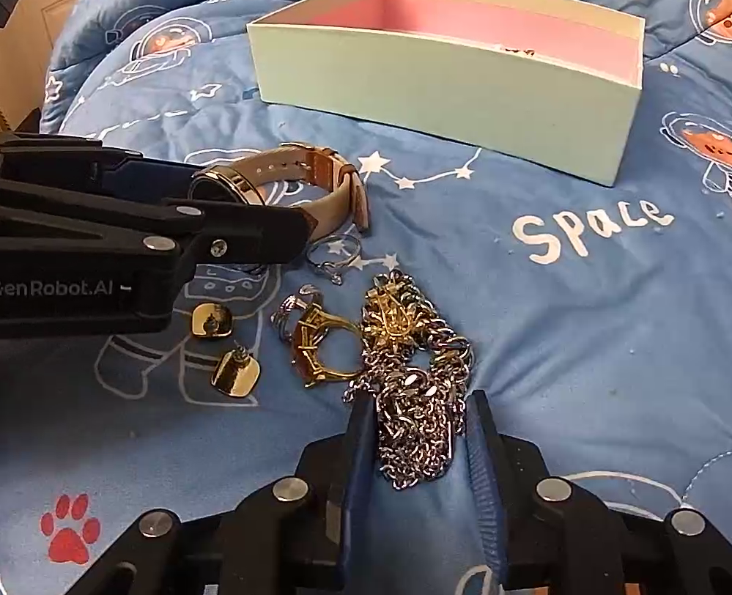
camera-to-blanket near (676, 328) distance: 124mm
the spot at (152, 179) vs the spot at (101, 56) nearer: The spot at (152, 179)
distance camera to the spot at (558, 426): 110mm
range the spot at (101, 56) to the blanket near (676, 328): 517mm
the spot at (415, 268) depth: 149mm
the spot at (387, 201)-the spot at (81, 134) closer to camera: The spot at (387, 201)
